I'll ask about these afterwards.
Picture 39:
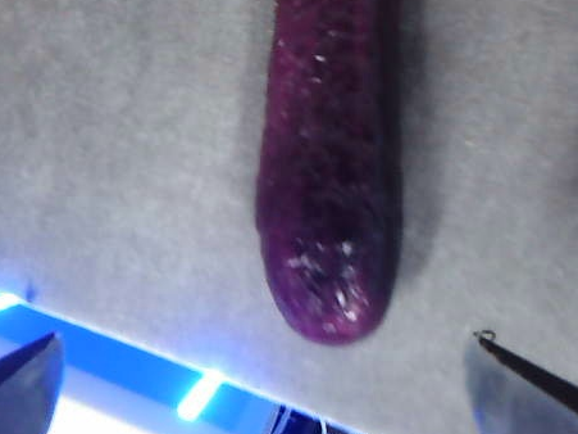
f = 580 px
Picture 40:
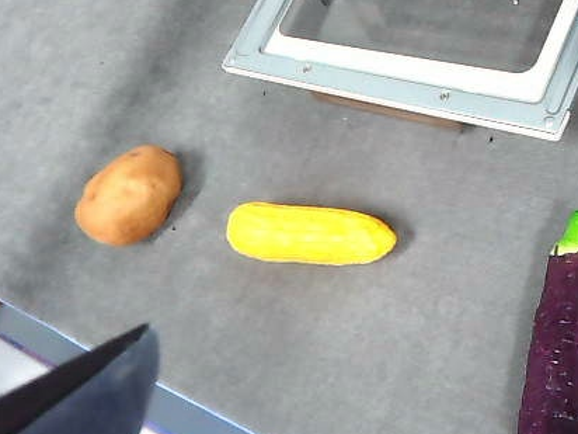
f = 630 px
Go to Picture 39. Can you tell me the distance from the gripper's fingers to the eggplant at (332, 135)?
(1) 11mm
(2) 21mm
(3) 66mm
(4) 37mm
(3) 66mm
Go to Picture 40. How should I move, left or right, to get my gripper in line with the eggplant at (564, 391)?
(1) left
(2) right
(2) right
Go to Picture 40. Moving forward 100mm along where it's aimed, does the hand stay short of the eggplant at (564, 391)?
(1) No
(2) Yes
(2) Yes
